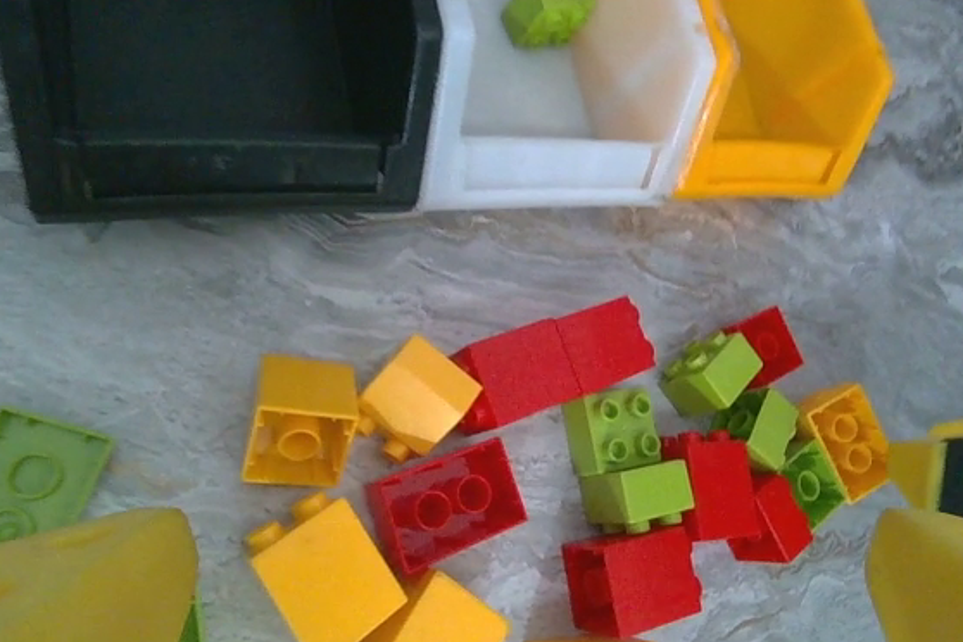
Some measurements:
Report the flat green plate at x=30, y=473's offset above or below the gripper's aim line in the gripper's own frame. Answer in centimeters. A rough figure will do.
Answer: down 6
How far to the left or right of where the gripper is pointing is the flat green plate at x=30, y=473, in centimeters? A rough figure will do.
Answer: left 15
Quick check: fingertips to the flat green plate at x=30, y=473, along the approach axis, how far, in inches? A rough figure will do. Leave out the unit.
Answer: 3
